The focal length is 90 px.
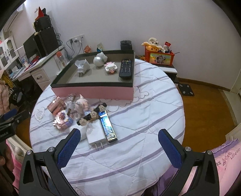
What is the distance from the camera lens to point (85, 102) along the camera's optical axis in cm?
21.8

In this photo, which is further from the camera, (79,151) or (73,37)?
(73,37)

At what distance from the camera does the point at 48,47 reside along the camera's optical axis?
760 millimetres

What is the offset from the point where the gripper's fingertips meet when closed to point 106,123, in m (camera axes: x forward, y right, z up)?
(0.075, -0.028, -0.009)

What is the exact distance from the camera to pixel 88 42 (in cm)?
100.5

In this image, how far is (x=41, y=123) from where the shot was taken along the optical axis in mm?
227

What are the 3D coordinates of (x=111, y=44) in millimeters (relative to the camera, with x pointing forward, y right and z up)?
(1026, -90, 760)

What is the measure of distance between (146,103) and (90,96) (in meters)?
0.161

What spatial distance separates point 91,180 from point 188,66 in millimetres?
1665

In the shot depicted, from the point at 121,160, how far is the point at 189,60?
5.078 ft

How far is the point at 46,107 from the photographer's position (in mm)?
270

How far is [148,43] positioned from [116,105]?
0.876 metres

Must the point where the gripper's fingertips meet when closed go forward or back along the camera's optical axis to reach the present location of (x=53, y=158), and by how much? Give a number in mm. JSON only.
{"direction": "back", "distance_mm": 77}

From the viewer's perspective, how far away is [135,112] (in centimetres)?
22.9

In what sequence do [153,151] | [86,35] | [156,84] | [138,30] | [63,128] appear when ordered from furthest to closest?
[86,35] → [138,30] → [156,84] → [63,128] → [153,151]

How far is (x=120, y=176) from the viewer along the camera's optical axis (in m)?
0.139

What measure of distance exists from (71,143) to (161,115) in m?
0.204

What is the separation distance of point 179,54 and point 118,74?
1.219 meters

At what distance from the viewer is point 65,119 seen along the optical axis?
0.693ft

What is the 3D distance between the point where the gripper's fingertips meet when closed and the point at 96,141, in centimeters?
7.9

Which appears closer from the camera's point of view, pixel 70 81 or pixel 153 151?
pixel 153 151

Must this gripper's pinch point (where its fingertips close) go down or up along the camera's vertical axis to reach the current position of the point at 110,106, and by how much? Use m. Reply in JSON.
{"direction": "up", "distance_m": 0.026}

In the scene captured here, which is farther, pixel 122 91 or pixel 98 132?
pixel 122 91

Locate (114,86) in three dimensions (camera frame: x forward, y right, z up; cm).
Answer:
(22.6, -1.0, 4.2)

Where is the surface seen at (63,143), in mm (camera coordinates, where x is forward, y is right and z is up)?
(73, -54, -39)

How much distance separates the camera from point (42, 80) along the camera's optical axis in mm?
854

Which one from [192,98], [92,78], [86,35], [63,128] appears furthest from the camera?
[192,98]
